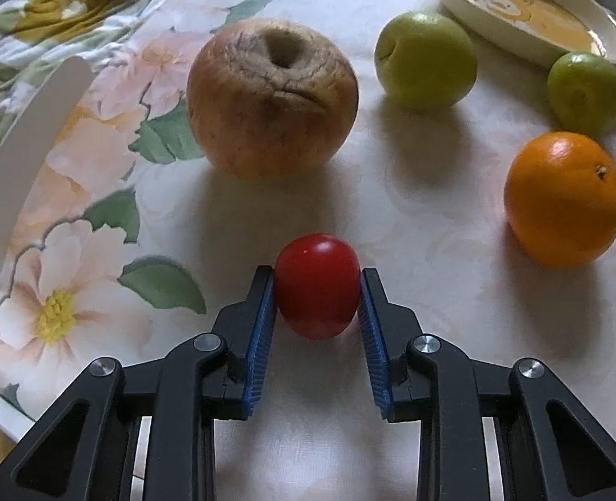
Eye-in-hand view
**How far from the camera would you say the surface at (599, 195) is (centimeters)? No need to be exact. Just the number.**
10

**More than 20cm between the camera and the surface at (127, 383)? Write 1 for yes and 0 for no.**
0

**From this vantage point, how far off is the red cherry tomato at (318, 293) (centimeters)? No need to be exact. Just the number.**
10

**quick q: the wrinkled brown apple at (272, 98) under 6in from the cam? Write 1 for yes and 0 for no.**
1

